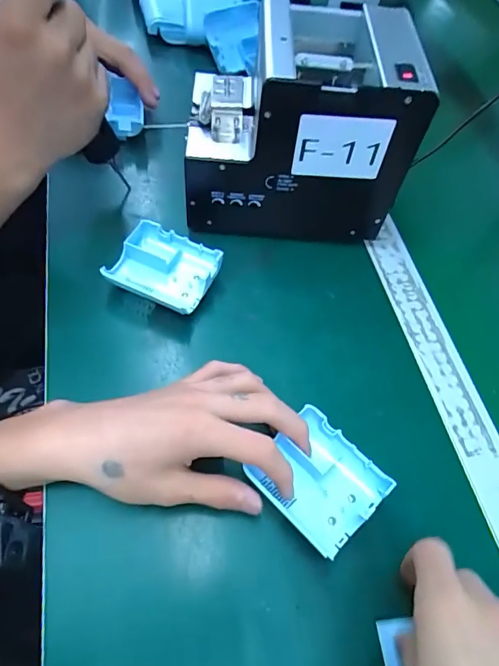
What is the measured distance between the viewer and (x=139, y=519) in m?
0.292

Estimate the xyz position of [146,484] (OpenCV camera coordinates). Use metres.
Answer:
(-0.062, 0.091, 0.257)

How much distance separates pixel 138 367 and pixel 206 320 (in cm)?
6.9

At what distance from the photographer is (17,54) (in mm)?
295

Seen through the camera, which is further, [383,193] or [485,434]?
[383,193]

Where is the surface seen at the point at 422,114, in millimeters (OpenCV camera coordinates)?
(123, -156, 320)

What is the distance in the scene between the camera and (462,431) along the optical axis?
339 millimetres

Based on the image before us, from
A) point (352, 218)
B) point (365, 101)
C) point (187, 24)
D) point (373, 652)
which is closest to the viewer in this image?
point (373, 652)

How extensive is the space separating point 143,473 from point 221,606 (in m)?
0.107

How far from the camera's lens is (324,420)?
0.303m

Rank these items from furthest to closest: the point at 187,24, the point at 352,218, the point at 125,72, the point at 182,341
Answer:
the point at 187,24
the point at 125,72
the point at 352,218
the point at 182,341

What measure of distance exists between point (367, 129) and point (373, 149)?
0.020 metres

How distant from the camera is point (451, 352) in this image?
1.280 feet

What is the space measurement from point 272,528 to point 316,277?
22.1cm

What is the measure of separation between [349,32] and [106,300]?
30.1 centimetres

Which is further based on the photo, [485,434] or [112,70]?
[112,70]

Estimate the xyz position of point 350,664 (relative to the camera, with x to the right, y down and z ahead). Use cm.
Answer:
(6.1, 20.0, 25.3)

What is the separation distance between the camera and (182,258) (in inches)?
14.81

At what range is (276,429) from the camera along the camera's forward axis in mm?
287

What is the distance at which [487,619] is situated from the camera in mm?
189

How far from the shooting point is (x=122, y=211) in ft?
1.466

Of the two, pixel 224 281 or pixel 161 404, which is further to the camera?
pixel 224 281

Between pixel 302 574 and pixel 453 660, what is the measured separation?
0.378 feet
